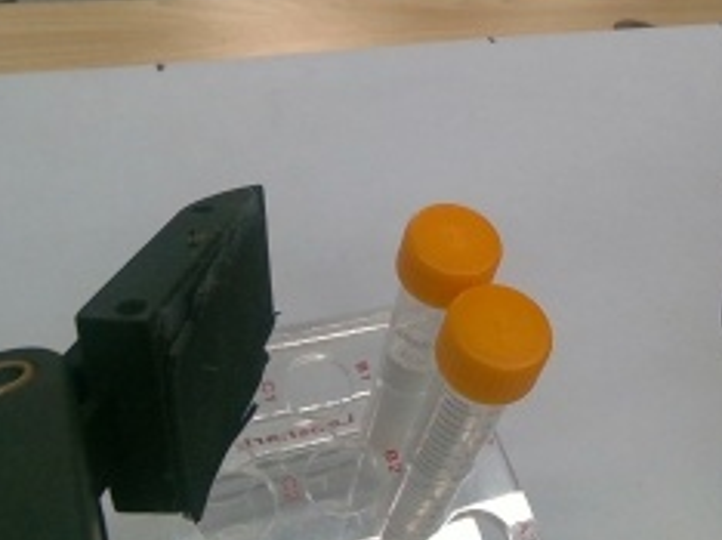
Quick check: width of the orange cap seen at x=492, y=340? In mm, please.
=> roughly 20mm
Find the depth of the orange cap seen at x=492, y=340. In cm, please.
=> Close to 12cm.
